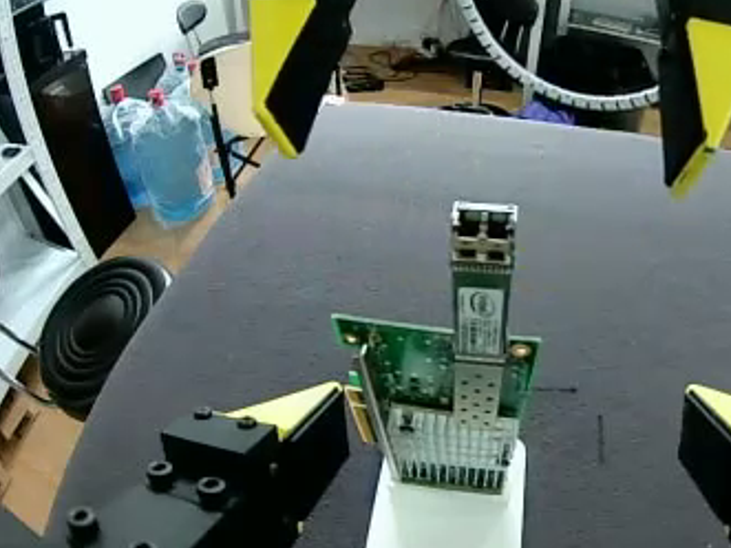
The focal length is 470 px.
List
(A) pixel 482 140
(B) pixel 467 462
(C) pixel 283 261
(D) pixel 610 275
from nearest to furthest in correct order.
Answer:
1. (B) pixel 467 462
2. (D) pixel 610 275
3. (C) pixel 283 261
4. (A) pixel 482 140

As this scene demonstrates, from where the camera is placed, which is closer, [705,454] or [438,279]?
[705,454]

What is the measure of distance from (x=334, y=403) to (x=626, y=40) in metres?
2.669

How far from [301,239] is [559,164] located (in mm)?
279

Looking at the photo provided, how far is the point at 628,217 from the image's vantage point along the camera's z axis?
0.381m

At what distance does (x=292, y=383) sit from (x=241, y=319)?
7.4cm

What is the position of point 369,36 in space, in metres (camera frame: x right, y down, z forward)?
(-0.048, -1.533, 2.786)

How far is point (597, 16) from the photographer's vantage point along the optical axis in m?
2.032

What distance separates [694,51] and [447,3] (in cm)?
285.9

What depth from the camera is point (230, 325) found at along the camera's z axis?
1.144ft

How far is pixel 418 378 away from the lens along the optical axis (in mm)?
159

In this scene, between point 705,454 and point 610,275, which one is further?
point 610,275

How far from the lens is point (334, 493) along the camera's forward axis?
250 millimetres

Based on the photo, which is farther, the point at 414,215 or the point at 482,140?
the point at 482,140

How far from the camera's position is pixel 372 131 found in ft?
1.751

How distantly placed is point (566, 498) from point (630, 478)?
0.137 ft

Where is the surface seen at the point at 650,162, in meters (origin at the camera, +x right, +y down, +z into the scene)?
(0.317, -0.125, 0.441)

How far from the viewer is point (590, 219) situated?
38.6 cm

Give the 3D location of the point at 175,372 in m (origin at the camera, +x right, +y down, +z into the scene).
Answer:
(-0.145, 0.073, 0.322)

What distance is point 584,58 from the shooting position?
183.8 cm

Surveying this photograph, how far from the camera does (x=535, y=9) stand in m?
1.772

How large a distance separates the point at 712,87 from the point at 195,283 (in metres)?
0.385

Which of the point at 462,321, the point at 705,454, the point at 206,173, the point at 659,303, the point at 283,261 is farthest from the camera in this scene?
the point at 206,173
